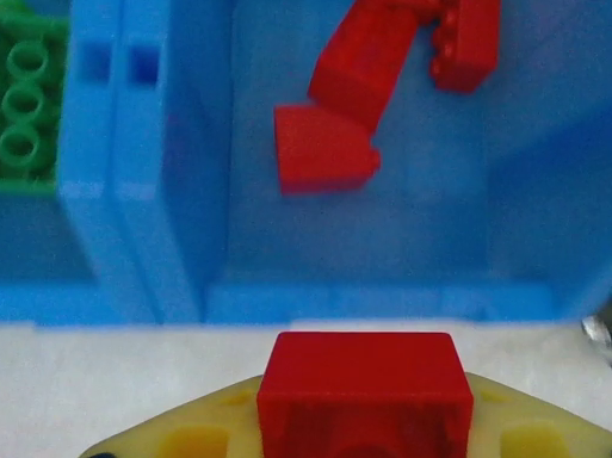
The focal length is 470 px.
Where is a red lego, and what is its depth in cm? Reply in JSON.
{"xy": [365, 414], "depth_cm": 6.4}
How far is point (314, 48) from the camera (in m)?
0.230
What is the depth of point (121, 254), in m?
0.120
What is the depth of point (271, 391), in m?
0.062
